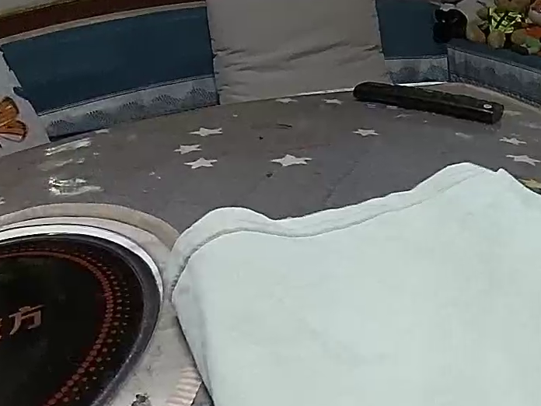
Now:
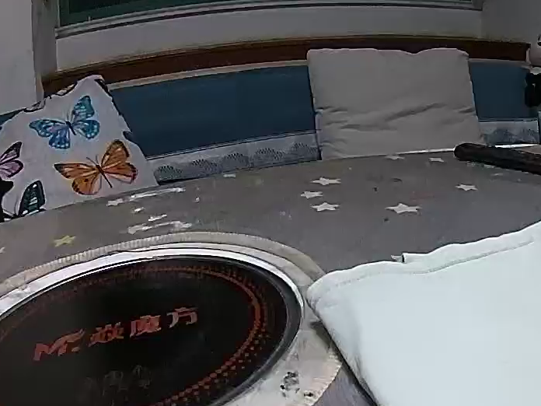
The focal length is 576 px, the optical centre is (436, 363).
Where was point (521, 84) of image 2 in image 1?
[430, 20]
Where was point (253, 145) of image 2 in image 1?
[149, 93]
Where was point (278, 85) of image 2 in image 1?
[176, 29]
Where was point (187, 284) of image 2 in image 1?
[35, 273]
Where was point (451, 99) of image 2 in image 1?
[356, 37]
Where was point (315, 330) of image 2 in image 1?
[172, 329]
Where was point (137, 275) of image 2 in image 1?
out of view
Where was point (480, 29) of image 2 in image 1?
out of view
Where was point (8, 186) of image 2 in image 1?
out of view
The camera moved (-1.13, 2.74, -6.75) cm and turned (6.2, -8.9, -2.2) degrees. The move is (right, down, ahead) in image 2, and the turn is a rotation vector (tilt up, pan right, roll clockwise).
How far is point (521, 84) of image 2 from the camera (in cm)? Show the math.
Match in image 1: (430, 20)
Lens distortion: too large to triangulate
Depth by eye ≈ 213.4 cm
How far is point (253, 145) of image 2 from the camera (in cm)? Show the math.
Match in image 1: (149, 93)
Lens distortion: too large to triangulate
Depth by eye ≈ 180.8 cm
